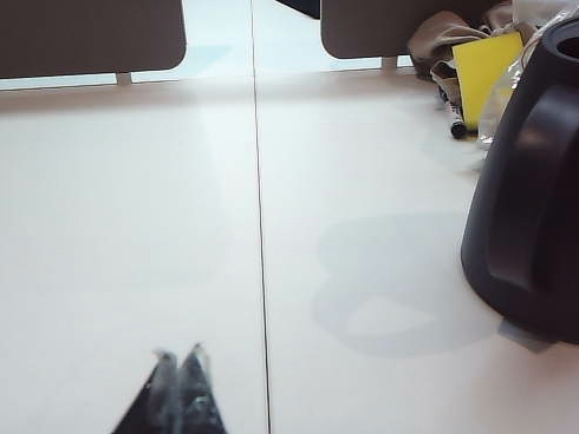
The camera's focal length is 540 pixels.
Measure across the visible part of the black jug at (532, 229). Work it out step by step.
Physical span: about 17.1 cm
Endpoints: (532, 52), (532, 333)
Span in pixels = 333 - 52 = 281 px
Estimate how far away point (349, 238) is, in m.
0.433
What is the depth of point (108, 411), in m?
0.303
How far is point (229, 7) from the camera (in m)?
1.286
